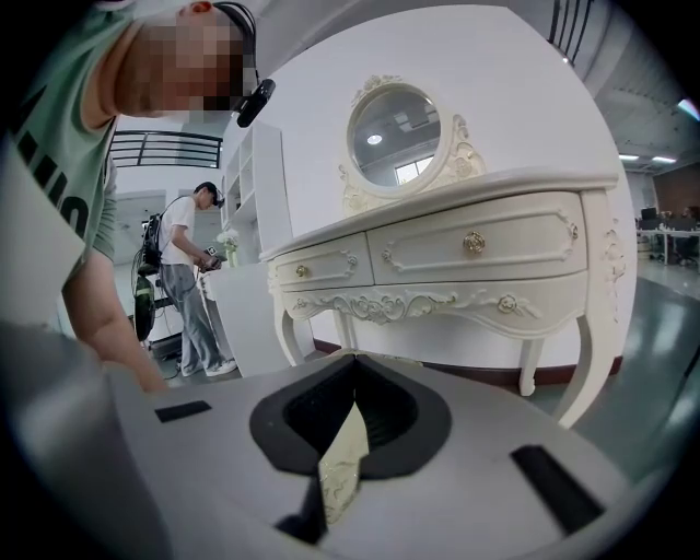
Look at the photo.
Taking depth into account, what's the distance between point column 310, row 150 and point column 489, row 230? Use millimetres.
The straight-line distance between point column 310, row 150 and point column 489, row 230 is 1138 millimetres.
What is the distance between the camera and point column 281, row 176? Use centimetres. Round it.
Looking through the camera, point column 281, row 176 is about 109 centimetres away.
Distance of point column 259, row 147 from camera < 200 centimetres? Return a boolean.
True
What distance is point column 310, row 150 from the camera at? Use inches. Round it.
From the lens, point column 310, row 150 is about 35 inches away.
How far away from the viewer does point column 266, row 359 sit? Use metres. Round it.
From the lens, point column 266, row 359 is about 0.93 metres away.
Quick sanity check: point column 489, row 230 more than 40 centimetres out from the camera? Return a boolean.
False
